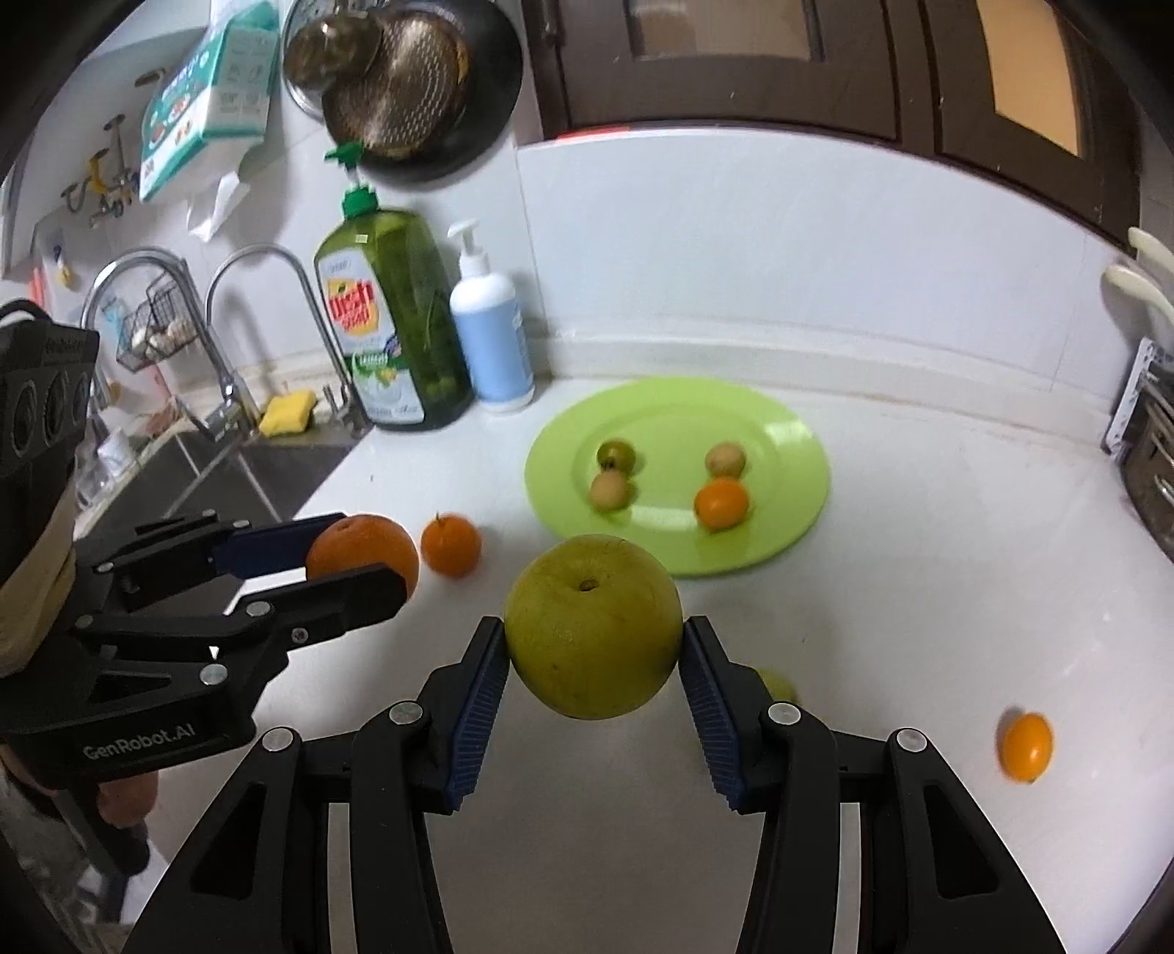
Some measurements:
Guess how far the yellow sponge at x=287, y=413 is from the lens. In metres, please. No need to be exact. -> roughly 0.52 metres
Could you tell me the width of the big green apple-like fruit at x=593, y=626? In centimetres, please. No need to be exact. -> roughly 4 centimetres
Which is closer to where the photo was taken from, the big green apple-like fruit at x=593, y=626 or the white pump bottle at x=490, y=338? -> the big green apple-like fruit
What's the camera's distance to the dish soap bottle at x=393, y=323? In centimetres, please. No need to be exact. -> roughly 34 centimetres
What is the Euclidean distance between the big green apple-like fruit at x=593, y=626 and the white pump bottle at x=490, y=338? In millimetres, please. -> roughly 336 millimetres
